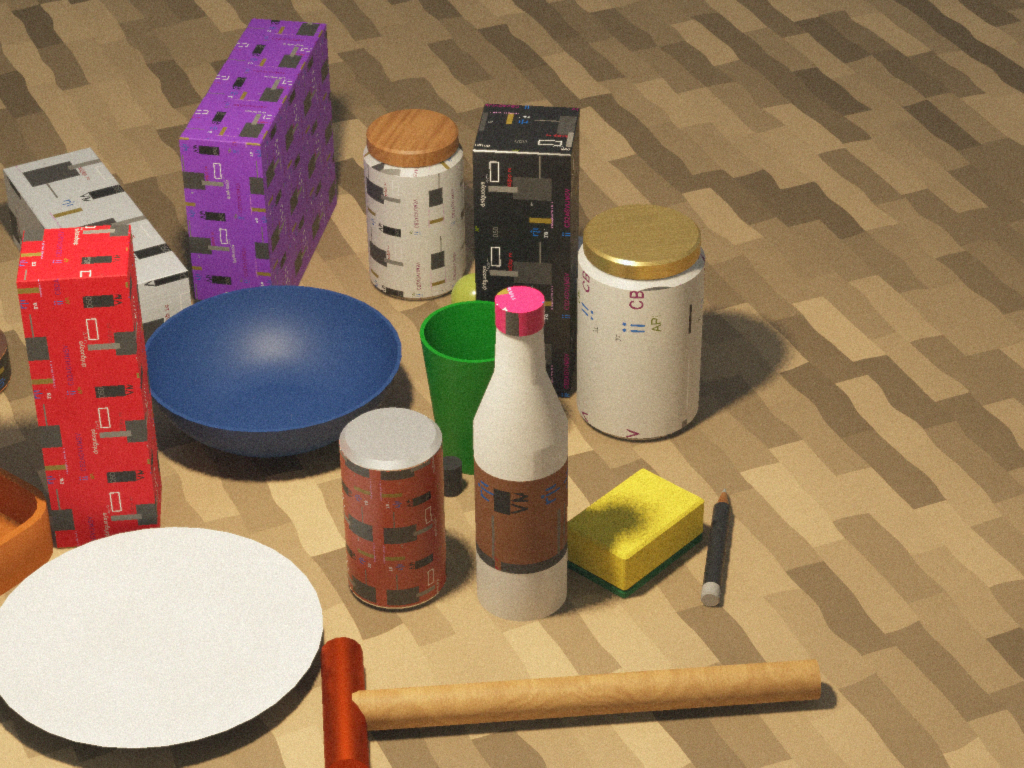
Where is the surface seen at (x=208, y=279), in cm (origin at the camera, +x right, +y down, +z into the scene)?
(-23.3, -8.0, 177.4)

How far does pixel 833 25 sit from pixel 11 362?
895mm

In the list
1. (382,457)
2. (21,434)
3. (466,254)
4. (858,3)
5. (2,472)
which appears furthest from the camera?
(858,3)

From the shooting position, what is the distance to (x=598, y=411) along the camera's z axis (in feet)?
5.472

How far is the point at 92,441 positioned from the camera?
1.529 meters

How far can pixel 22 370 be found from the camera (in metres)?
1.756

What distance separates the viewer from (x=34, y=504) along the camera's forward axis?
5.151 ft

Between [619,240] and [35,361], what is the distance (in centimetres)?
41.0

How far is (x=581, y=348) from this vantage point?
1658mm

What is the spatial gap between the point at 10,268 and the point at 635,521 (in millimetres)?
622

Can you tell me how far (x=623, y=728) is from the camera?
1.428m

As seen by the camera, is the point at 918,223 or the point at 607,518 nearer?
the point at 607,518

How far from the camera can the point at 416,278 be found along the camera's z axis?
181.3 cm

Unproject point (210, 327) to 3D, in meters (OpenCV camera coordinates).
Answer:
(-0.226, -0.042, 1.735)

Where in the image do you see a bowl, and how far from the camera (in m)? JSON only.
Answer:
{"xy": [272, 368], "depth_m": 1.741}

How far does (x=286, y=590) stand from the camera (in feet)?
4.978

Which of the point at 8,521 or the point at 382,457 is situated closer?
the point at 382,457

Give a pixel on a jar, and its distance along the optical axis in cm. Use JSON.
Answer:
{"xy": [414, 204], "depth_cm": 177.5}

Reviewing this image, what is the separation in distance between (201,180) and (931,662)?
648mm
